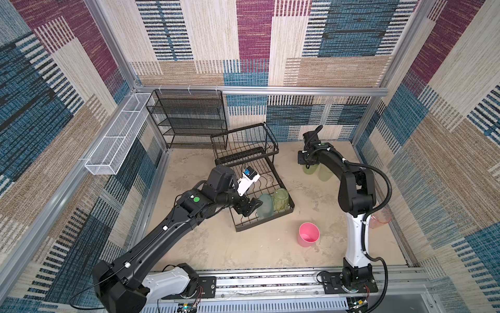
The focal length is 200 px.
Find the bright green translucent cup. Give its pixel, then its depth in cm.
(281, 195), 89.1 cm
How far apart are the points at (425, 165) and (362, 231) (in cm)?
40.6
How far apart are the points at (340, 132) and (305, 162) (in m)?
0.441
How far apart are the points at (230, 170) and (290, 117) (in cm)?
69.6
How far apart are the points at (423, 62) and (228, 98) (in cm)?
83.3
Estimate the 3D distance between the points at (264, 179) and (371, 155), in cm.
62.3
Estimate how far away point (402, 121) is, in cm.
86.5
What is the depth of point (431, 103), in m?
0.724
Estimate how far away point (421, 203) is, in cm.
78.0
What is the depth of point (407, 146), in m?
0.848
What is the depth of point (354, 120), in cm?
116.4
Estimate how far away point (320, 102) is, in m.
1.068
